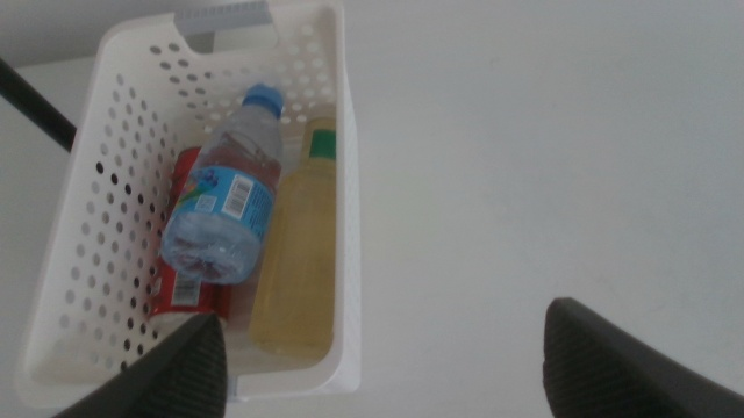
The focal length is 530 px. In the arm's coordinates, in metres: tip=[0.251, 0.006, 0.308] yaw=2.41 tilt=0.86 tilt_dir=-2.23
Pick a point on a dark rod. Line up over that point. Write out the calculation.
Dark rod: pixel (34, 105)
Where the gripper would land: below the image
Offset right in the image ≈ -0.252 m
Offset up in the image ≈ 0.217 m
Image right, in the arm's axes = (cos(yaw), sin(yaw)) = (cos(2.41), sin(2.41)) = (-0.744, 0.668)
Image up, in the arm's axes = (-sin(yaw), cos(yaw)) = (-0.668, -0.744)
Move = offset right × image right + offset up × image up = -0.252 × (-0.744, 0.668) + 0.217 × (-0.668, -0.744) = (0.043, -0.330) m
Goal = tip + move = (0.251, 0.006) + (0.043, -0.330) = (0.294, -0.324) m
Length of the move = √(0.043² + (-0.330)²) = 0.333 m
Already lined up (within 0.02 m)? 0.333 ≥ 0.02, so no
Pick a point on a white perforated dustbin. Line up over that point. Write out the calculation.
White perforated dustbin: pixel (80, 232)
Where the gripper would land: below the image
Offset right in the image ≈ -0.209 m
Offset up in the image ≈ 0.125 m
Image right, in the arm's axes = (cos(yaw), sin(yaw)) = (cos(2.41), sin(2.41)) = (-0.744, 0.668)
Image up, in the arm's axes = (-sin(yaw), cos(yaw)) = (-0.668, -0.744)
Move = offset right × image right + offset up × image up = -0.209 × (-0.744, 0.668) + 0.125 × (-0.668, -0.744) = (0.072, -0.233) m
Goal = tip + move = (0.251, 0.006) + (0.072, -0.233) = (0.323, -0.227) m
Length of the move = √(0.072² + (-0.233)²) = 0.244 m
Already lined up (within 0.02 m)? 0.244 ≥ 0.02, so no
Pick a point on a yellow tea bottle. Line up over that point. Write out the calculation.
Yellow tea bottle: pixel (295, 273)
Where the gripper would land: below the image
Offset right in the image ≈ -0.084 m
Offset up in the image ≈ 0.113 m
Image right, in the arm's axes = (cos(yaw), sin(yaw)) = (cos(2.41), sin(2.41)) = (-0.744, 0.668)
Image up, in the arm's axes = (-sin(yaw), cos(yaw)) = (-0.668, -0.744)
Move = offset right × image right + offset up × image up = -0.084 × (-0.744, 0.668) + 0.113 × (-0.668, -0.744) = (-0.013, -0.140) m
Goal = tip + move = (0.251, 0.006) + (-0.013, -0.140) = (0.238, -0.134) m
Length of the move = √((-0.013)² + (-0.140)²) = 0.141 m
Already lined up (within 0.02 m)? 0.141 ≥ 0.02, so no
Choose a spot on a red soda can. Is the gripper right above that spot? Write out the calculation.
Red soda can: pixel (179, 300)
Where the gripper would land: below the image
Offset right in the image ≈ -0.172 m
Offset up in the image ≈ 0.100 m
Image right, in the arm's axes = (cos(yaw), sin(yaw)) = (cos(2.41), sin(2.41)) = (-0.744, 0.668)
Image up, in the arm's axes = (-sin(yaw), cos(yaw)) = (-0.668, -0.744)
Move = offset right × image right + offset up × image up = -0.172 × (-0.744, 0.668) + 0.100 × (-0.668, -0.744) = (0.061, -0.189) m
Goal = tip + move = (0.251, 0.006) + (0.061, -0.189) = (0.312, -0.183) m
Length of the move = √(0.061² + (-0.189)²) = 0.199 m
Lined up (within 0.02 m)? 0.199 ≥ 0.02, so no
